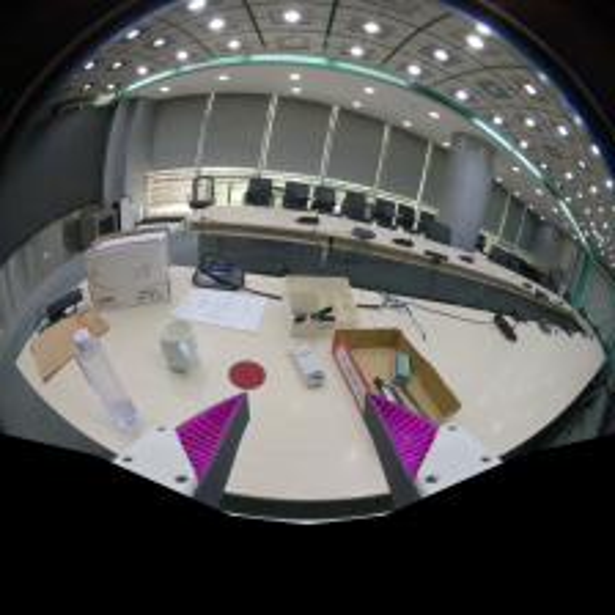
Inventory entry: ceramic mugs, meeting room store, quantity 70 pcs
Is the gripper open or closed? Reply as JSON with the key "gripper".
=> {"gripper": "open"}
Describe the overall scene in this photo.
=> A gripper with two purple-lined fingers reaches over a pale table in a conference room. On the table are a clear bottle, a light-coloured mug, a red disc, some papers, a white power strip or remote-like item, and a few boxes. Behind it are a long curved table with dark chairs, window blinds, and a ceiling full of small lights.
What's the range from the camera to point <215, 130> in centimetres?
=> Seen from the camera, point <215, 130> lies at a depth of 379 cm.
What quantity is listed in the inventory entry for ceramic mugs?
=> 70 pcs
